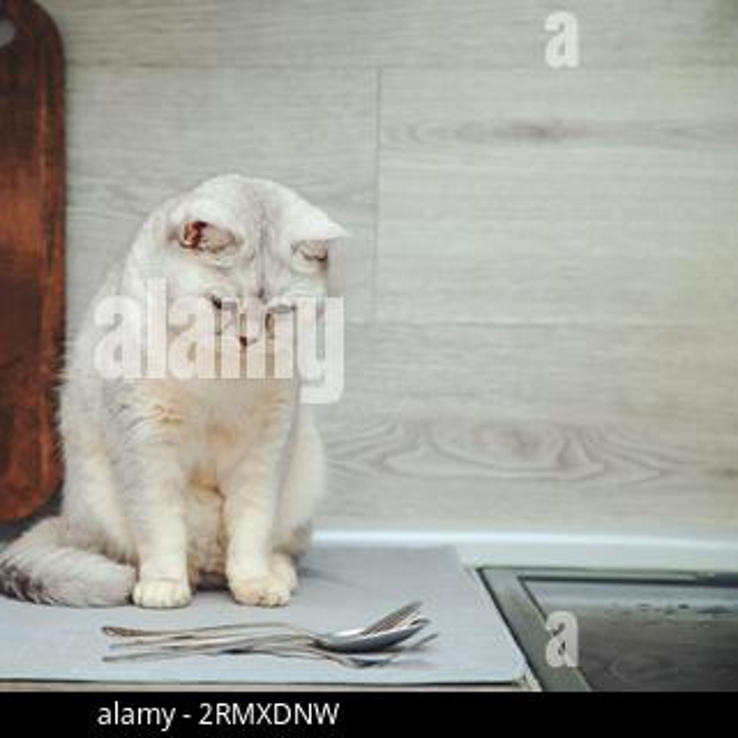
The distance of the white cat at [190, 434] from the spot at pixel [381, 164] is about 0.9 feet.
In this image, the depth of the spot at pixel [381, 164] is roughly 4.9 feet.
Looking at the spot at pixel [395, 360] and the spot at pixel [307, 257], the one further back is the spot at pixel [395, 360].
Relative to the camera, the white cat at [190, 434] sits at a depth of 4.4 feet.
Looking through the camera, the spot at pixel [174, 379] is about 4.4 feet away.
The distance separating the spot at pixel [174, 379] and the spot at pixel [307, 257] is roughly 0.4 feet.
